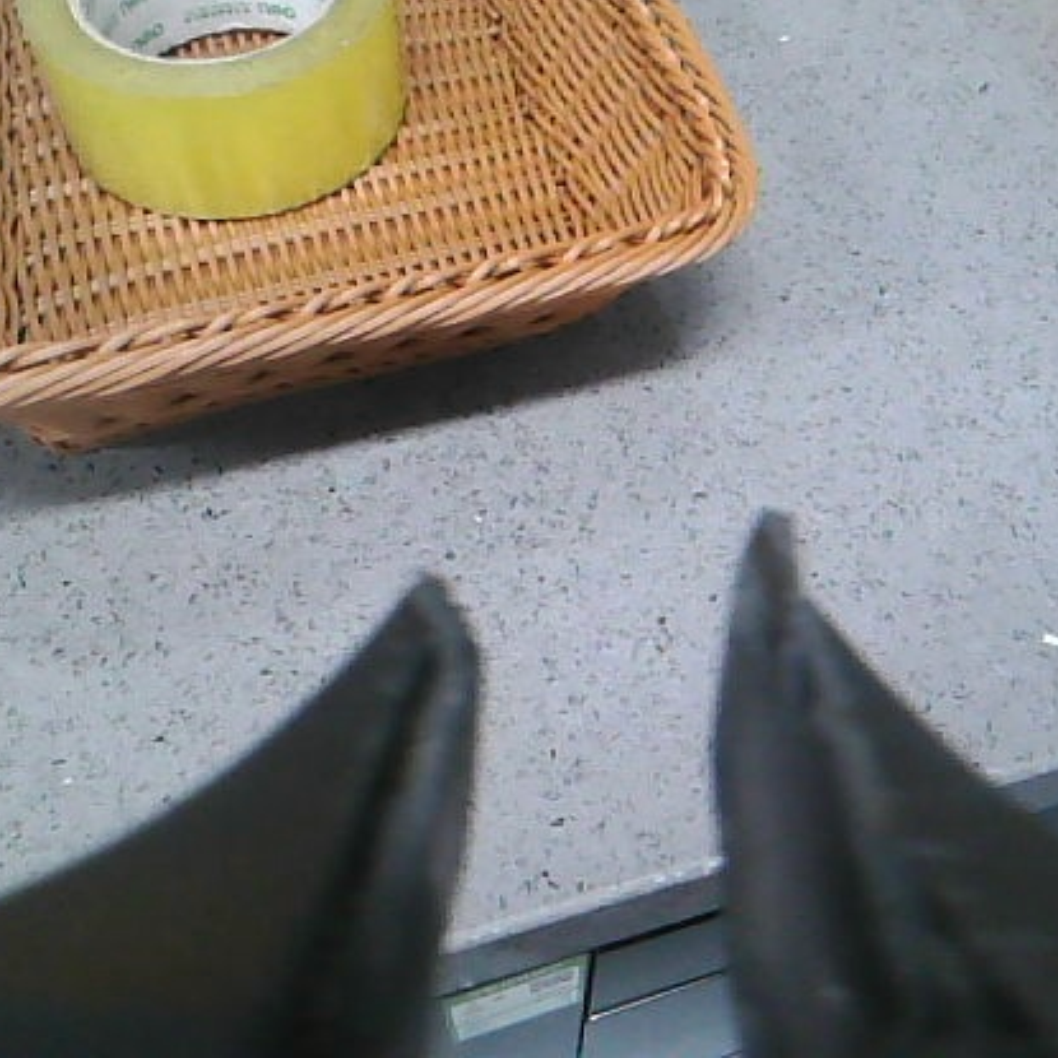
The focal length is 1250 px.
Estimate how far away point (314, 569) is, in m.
0.34
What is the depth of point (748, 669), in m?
0.11
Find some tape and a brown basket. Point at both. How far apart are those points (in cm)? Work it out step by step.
Tape: at (253, 133), depth ≈ 36.8 cm
Brown basket: at (564, 164), depth ≈ 41.5 cm
Gap in the image plane ≈ 8.9 cm
Depth gap = 41.5 - 36.8 = 4.7 cm
Straight-line distance = √(gap in the image plane² + depth gap²) = √(8.9² + 4.7²) = 10.1 cm
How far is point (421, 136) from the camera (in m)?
0.42
